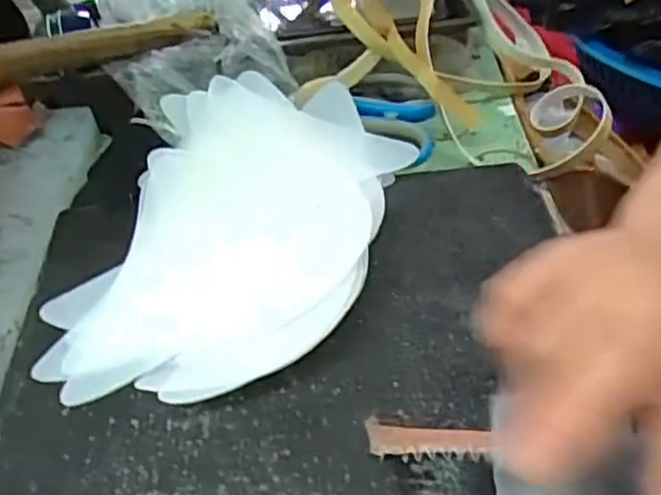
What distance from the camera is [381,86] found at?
534 mm

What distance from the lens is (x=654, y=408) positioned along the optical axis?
17.9 centimetres

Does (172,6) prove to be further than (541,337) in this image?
Yes

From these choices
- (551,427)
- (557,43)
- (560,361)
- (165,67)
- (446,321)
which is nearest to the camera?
(551,427)

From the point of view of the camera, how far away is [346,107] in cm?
46.9

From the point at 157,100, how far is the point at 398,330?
0.244 m

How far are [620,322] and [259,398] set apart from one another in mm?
182

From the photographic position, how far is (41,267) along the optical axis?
1.331 ft

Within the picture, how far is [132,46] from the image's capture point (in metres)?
0.507

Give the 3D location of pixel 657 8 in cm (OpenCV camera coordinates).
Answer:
(33.7, -24.7, 71.0)

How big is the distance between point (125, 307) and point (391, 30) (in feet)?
0.891

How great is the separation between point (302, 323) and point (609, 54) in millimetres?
550

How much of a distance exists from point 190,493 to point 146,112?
0.903 ft

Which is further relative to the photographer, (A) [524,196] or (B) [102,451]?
(A) [524,196]

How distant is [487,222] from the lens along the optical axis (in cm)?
39.9

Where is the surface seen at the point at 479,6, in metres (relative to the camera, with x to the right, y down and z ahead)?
(0.115, -0.186, 0.533)

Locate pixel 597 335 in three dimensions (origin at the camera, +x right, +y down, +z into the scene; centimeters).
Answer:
(8.0, 2.6, 20.7)

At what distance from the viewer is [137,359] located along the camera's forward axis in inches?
13.83

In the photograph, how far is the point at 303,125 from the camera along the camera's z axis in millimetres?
453

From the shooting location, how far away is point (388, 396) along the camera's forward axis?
331 millimetres

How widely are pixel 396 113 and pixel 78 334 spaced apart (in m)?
0.260

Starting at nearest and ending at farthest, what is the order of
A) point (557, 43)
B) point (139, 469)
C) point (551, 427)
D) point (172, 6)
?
point (551, 427)
point (139, 469)
point (172, 6)
point (557, 43)

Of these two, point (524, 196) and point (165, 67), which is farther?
point (165, 67)
